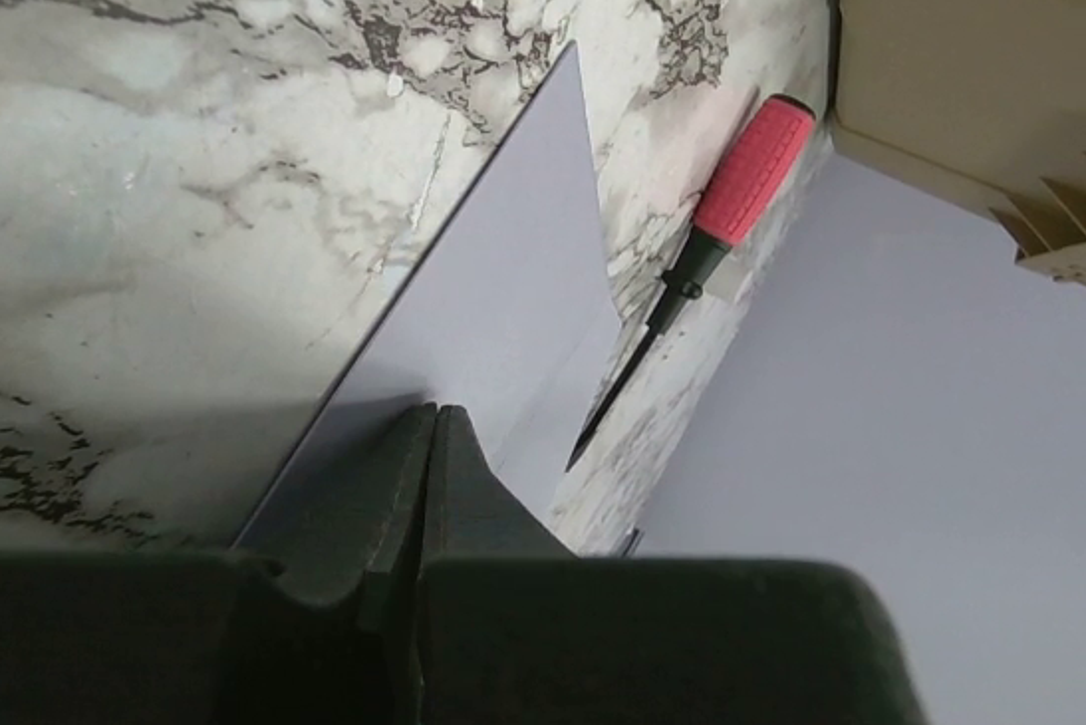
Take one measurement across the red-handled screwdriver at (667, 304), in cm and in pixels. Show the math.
True span ~ 15.8 cm
Endpoints: (570, 461), (795, 100)
Span in pixels = sqrt((795 - 570)**2 + (461 - 100)**2) = 425 px
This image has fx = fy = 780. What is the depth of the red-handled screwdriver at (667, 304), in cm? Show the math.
Depth = focal length * true span / span in pixels = 780 * 15.8 / 425 = 29.0 cm
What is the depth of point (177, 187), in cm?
7.4
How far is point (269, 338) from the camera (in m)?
0.10
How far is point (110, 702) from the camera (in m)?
0.03
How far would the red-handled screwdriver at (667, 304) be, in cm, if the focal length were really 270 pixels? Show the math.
Depth = focal length * true span / span in pixels = 270 * 15.8 / 425 = 10.0 cm
